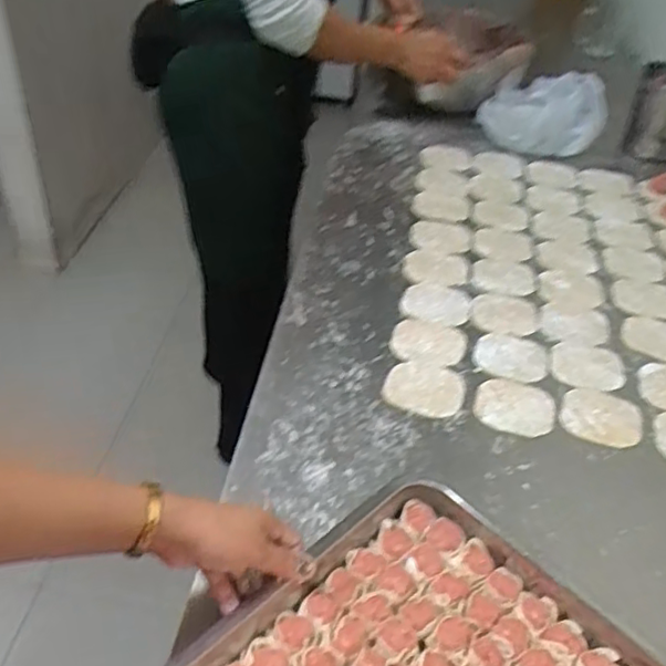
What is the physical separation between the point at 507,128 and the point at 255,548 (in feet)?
2.918

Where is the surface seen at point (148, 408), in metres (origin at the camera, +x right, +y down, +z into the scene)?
(-0.546, 0.225, 2.042)

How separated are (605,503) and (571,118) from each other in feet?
2.358

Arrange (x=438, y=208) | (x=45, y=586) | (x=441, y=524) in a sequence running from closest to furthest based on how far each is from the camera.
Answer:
1. (x=441, y=524)
2. (x=438, y=208)
3. (x=45, y=586)

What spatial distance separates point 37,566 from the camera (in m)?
1.331

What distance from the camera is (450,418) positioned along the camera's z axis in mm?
721

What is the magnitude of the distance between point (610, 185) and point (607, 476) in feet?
1.938

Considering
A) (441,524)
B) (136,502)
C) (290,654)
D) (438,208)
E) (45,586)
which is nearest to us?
(136,502)

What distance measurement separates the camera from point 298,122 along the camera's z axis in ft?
4.433

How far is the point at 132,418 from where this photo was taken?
6.717 feet

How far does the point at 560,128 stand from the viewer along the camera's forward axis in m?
1.148

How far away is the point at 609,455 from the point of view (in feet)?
2.314

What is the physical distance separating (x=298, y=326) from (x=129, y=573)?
0.860 meters

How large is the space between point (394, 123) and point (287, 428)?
0.704 m

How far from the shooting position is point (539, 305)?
0.878m

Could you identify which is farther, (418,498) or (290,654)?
(418,498)

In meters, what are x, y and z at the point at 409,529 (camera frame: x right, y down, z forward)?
(0.065, 0.167, 0.588)

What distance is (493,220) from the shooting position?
100.9cm

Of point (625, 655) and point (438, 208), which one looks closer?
point (625, 655)

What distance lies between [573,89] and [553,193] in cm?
19.1

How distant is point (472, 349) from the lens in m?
0.800

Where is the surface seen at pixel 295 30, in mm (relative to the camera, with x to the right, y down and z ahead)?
(-55, -450, 1033)
